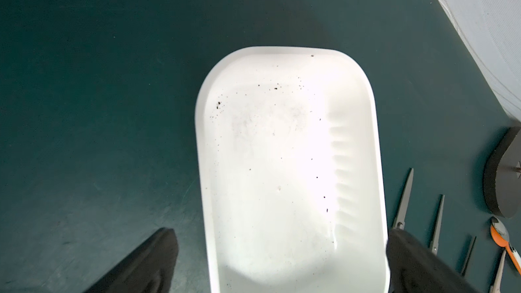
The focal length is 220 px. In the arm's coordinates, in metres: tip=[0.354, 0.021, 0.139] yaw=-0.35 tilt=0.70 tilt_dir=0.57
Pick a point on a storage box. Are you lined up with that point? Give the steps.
Storage box: at (199, 137)
Where the gripper would land if lowered straight down: (222, 185)
Offset right in the picture ≈ -0.028 m
Offset up in the picture ≈ 0.042 m
Picture right, in the arm's axes = (cos(yaw), sin(yaw)) = (cos(-0.35), sin(-0.35)) = (0.939, -0.343)
Picture up, in the arm's axes = (-sin(yaw), cos(yaw)) = (0.343, 0.939)
Move = offset right * picture right + offset up * picture up = -0.028 * (0.939, -0.343) + 0.042 * (0.343, 0.939) = (-0.012, 0.049) m
Target = tip + move = (0.354, 0.021) + (-0.012, 0.049) = (0.342, 0.070) m
Distance to move = sqrt((-0.012)^2 + 0.049^2) = 0.050 m
Lined up (within 0.02 m)? 0.050 >= 0.02, so no
